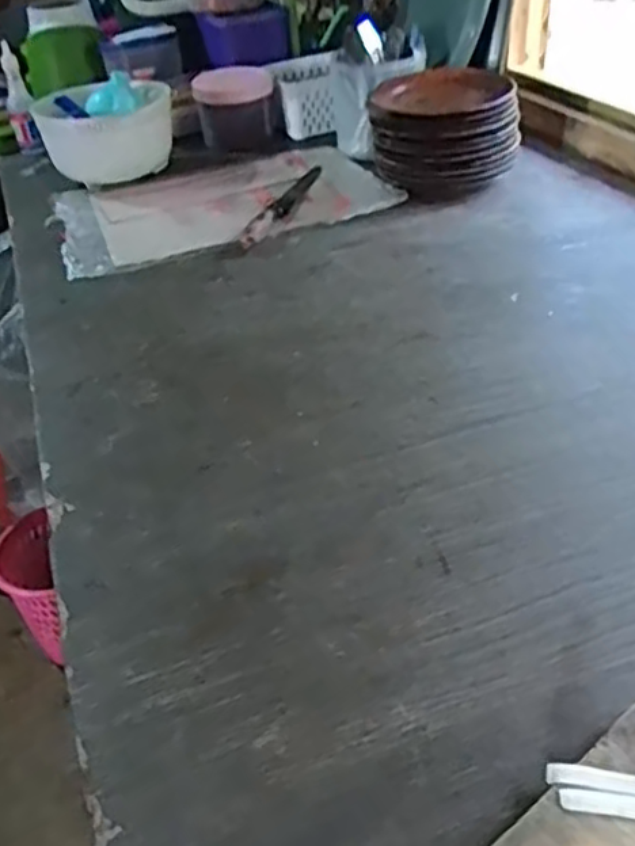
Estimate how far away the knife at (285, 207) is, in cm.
109.2
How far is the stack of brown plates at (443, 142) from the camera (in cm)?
108.6
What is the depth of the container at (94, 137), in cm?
119.8
